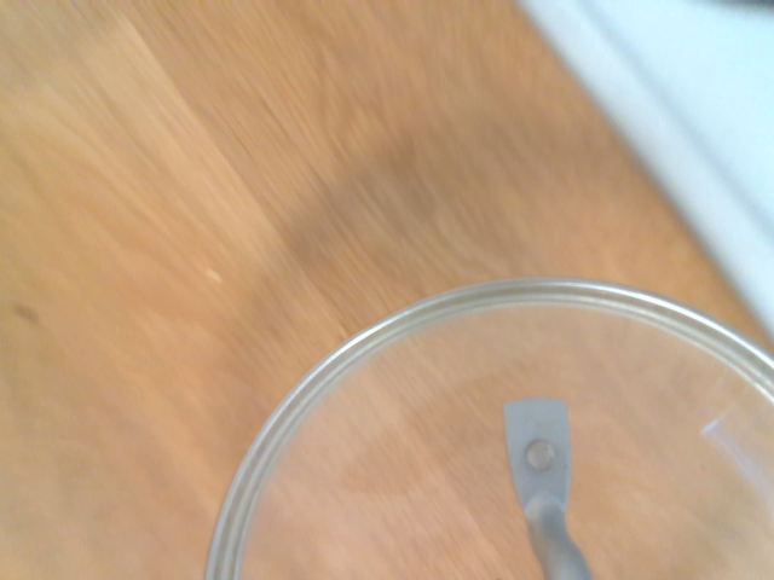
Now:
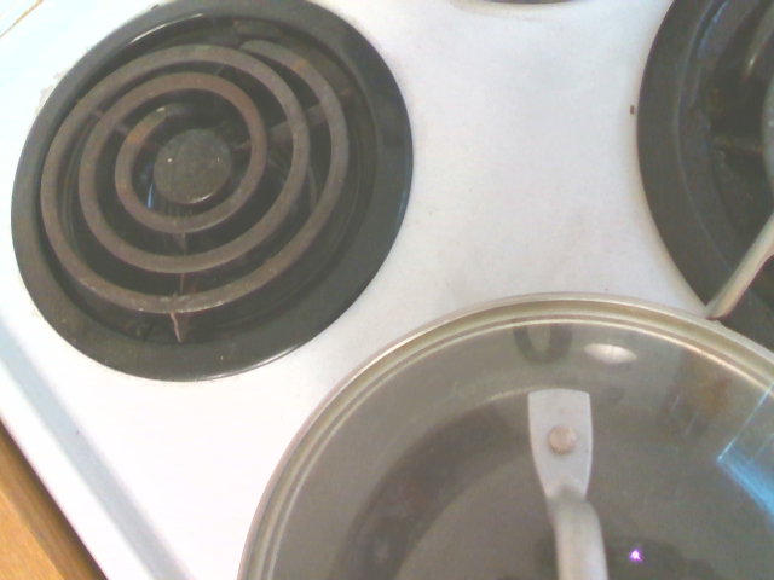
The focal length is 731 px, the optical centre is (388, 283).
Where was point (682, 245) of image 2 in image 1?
out of view
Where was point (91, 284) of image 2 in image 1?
out of view
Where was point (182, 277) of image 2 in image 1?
out of view
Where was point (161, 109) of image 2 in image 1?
out of view
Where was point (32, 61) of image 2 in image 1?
out of view
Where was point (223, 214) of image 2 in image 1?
out of view
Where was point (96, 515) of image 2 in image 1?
[691, 164]
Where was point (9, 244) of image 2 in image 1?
out of view
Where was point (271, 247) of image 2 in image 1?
out of view
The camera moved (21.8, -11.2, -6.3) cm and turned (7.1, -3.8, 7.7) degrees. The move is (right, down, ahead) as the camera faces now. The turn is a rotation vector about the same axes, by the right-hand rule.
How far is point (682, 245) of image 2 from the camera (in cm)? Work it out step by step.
In image 1: out of view, so can't triangulate
Depth ≈ 27.8 cm
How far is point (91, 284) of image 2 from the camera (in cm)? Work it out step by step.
In image 1: out of view, so can't triangulate
Depth ≈ 31.0 cm
